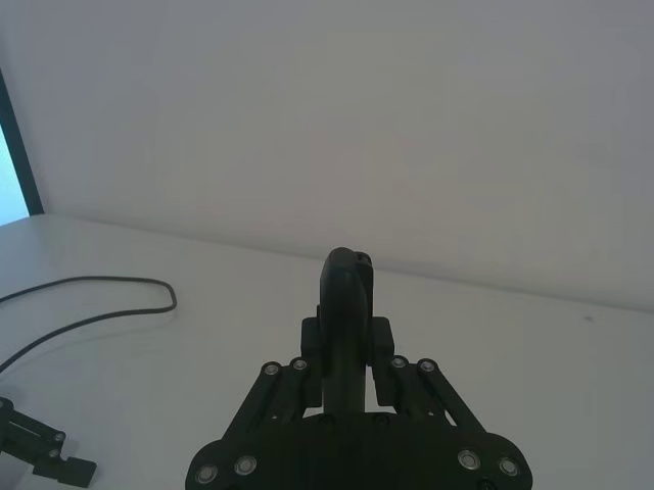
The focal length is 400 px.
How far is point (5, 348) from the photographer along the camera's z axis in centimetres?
40.3

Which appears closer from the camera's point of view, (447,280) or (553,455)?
(553,455)

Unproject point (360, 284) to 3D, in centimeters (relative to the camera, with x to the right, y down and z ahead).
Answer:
(1.2, 1.5, 15.4)

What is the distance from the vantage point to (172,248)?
2.083 feet

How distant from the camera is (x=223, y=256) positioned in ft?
2.014

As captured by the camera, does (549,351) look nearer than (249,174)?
Yes

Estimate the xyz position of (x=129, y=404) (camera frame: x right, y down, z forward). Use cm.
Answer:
(-16.9, 13.6, 33.8)

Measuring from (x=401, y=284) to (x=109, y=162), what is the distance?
1.782ft

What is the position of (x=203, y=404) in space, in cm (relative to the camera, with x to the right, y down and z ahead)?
(-10.6, 13.6, 33.9)

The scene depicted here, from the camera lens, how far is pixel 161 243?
65.7 cm

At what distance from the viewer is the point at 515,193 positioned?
19.57 inches

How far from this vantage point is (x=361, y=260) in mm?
158

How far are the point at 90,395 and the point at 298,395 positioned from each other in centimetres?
29.8

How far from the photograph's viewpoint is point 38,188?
0.786m

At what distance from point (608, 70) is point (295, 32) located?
356mm

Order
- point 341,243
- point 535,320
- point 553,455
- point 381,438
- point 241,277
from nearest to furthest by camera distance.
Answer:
1. point 381,438
2. point 553,455
3. point 535,320
4. point 241,277
5. point 341,243

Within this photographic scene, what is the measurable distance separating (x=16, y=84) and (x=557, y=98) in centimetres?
84.2

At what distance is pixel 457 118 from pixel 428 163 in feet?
0.211

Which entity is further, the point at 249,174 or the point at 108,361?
the point at 249,174

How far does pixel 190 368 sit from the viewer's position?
38.1 cm

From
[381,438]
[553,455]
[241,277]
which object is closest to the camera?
[381,438]

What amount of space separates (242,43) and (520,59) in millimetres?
345

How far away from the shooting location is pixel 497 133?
1.562 feet
